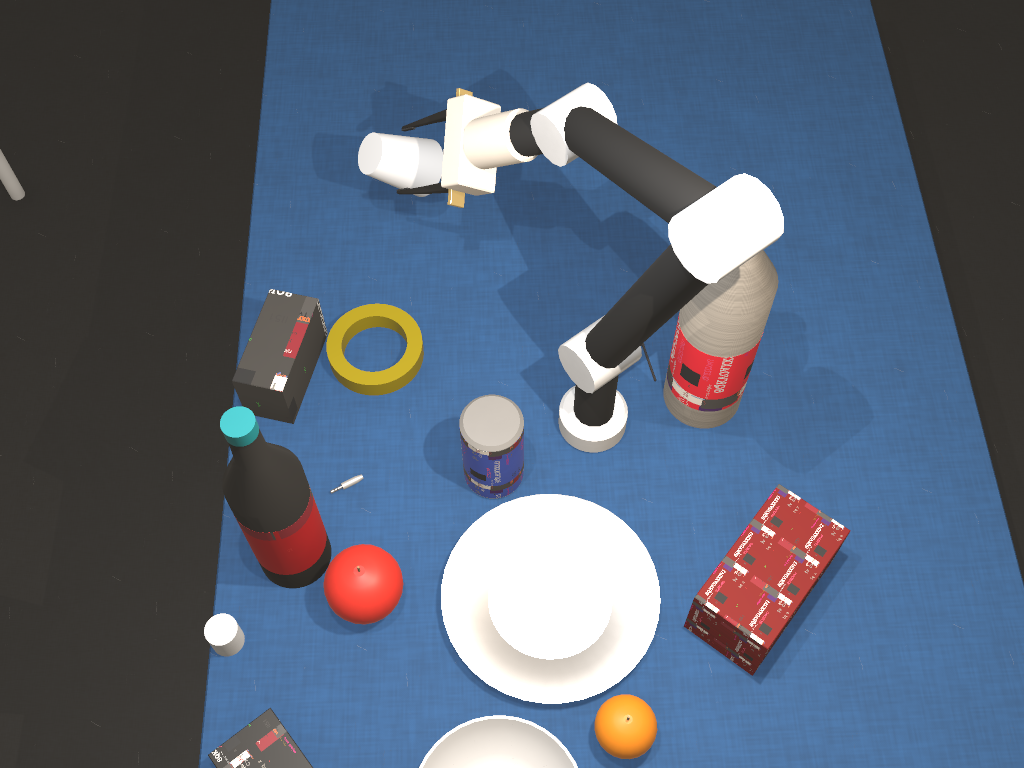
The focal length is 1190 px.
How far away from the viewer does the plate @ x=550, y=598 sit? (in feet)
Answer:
4 feet
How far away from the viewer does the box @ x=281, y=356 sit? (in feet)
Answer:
4 feet
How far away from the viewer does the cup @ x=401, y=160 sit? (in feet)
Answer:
4 feet
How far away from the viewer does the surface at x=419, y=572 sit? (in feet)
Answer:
4 feet
